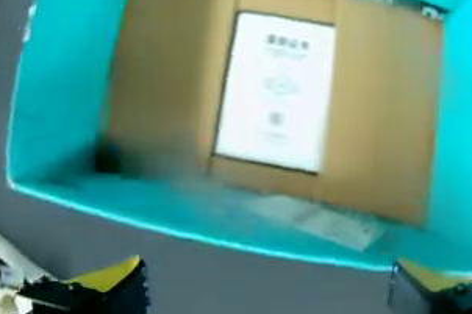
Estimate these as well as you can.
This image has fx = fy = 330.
would the white sheet be more than 73 millimetres across
True or false? True.
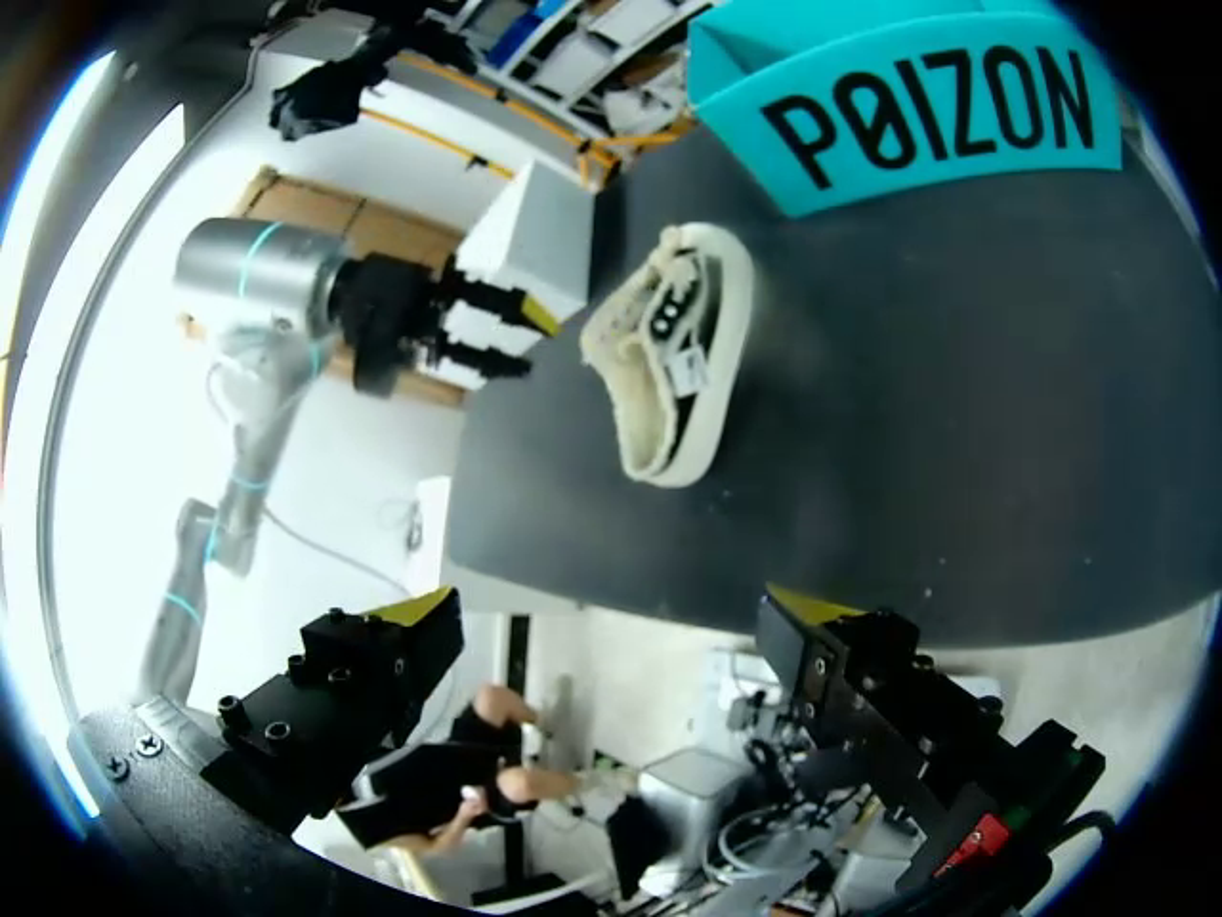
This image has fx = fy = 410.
would the shoe be more than 190 millimetres across
True or false? False.
